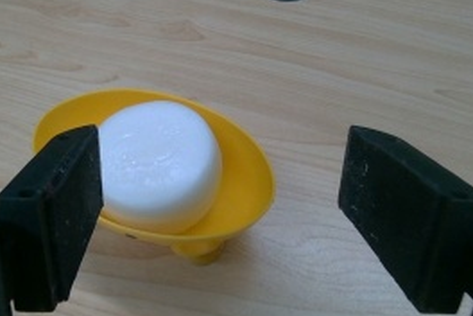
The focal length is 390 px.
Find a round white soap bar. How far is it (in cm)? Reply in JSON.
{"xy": [160, 148], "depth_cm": 18.3}
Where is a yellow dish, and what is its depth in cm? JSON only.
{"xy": [240, 205], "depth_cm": 18.7}
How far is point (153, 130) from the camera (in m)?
0.189
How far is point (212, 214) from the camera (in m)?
0.190
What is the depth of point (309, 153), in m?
0.247
